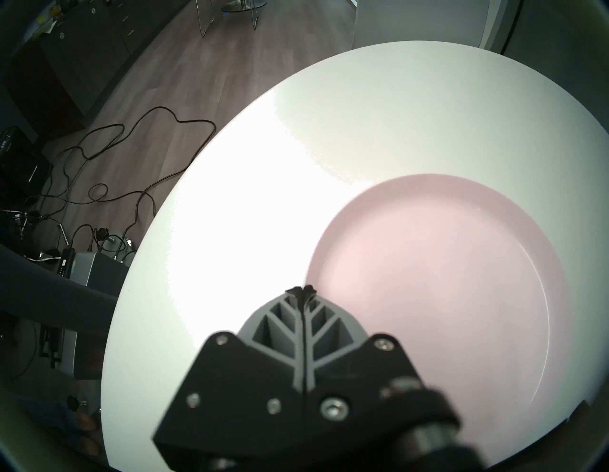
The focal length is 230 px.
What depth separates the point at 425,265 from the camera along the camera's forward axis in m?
0.15

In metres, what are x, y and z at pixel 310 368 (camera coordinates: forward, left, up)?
(0.069, -0.003, -0.043)

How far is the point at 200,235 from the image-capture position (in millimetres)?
166

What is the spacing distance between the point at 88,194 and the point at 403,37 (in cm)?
173.1

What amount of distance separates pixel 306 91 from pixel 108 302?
1.851 feet

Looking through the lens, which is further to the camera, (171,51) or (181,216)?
(171,51)

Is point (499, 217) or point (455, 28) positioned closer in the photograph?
point (499, 217)

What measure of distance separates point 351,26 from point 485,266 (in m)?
2.83

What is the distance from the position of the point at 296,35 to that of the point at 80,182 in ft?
7.12

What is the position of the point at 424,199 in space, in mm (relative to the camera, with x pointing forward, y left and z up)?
(170, -93, 24)

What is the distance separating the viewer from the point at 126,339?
133 mm

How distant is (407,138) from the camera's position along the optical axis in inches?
8.02

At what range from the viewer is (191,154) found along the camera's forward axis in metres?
1.27

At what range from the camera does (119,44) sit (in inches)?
63.94

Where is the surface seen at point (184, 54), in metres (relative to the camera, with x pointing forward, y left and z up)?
(1.896, 1.094, 1.646)

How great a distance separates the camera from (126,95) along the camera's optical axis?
1625 mm

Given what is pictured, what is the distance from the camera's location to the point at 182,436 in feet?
0.14

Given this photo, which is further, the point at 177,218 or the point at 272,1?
the point at 272,1

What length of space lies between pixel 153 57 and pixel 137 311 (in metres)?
2.86

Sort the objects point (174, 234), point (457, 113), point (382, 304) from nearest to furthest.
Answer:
point (382, 304) → point (174, 234) → point (457, 113)

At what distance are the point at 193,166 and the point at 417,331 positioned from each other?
21.1 cm

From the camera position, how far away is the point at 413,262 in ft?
0.50

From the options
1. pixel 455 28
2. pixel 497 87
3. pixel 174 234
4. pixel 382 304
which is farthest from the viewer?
pixel 455 28
